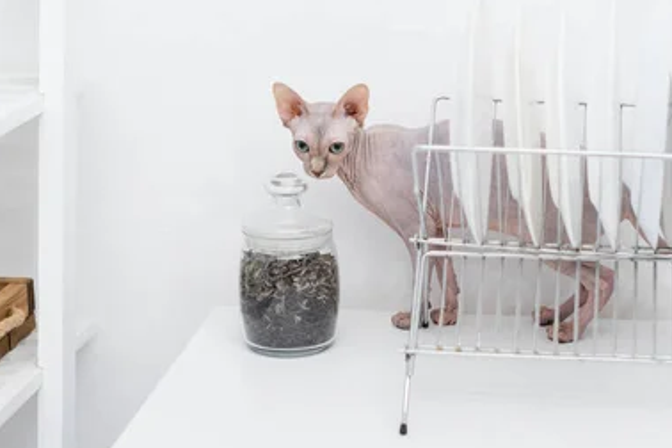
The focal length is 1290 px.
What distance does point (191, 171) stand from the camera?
1631 millimetres

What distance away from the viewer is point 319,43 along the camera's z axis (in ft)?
5.18

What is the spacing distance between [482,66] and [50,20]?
50cm

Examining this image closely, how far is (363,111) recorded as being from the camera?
1402 millimetres

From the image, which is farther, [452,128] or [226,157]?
[226,157]

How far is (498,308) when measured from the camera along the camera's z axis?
53.3 inches

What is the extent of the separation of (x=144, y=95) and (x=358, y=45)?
27 centimetres

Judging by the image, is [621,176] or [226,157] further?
[226,157]

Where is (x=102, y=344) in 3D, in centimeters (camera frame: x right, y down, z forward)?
(-30, 16, 169)

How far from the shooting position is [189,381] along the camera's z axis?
1.35 m

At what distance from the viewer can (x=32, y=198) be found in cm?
167

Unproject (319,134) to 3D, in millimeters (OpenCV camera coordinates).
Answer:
(-18, -97, 1395)

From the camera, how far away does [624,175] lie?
126 cm

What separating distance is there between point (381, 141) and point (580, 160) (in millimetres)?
248

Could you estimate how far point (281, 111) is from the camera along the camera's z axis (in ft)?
4.59

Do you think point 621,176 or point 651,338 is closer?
point 621,176

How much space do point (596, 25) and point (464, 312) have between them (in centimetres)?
39

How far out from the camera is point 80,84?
5.31 feet

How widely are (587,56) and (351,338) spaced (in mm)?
425

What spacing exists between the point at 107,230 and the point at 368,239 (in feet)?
1.10

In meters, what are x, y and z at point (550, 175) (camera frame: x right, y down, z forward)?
(0.21, -0.05, 1.26)
